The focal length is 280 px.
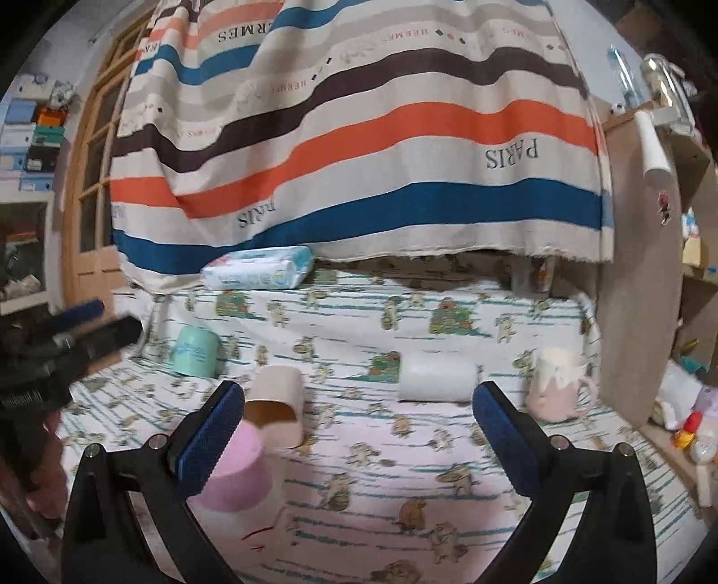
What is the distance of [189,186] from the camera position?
1.535ft

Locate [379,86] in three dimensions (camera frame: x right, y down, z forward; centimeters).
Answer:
(3.5, -37.7, 37.1)

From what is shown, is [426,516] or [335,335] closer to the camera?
[426,516]

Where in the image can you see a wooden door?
[90, 179]

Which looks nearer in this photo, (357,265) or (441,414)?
(441,414)

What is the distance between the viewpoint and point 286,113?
0.461 meters

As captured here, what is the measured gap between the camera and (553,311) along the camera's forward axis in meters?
0.404

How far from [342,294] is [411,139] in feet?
0.900

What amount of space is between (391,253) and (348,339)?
16.1 cm

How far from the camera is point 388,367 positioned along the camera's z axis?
466 mm

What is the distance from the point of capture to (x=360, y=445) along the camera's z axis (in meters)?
0.294

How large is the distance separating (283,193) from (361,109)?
22.0 centimetres

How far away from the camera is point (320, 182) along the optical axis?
0.464 m

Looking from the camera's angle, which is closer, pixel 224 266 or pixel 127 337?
pixel 127 337

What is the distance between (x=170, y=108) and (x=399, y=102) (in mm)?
538

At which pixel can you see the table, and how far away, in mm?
[448, 471], 242 mm

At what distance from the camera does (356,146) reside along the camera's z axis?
0.421m

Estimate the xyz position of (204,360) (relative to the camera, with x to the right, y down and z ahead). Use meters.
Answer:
(-0.280, 0.103, 0.435)

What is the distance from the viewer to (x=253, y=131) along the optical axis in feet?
1.460
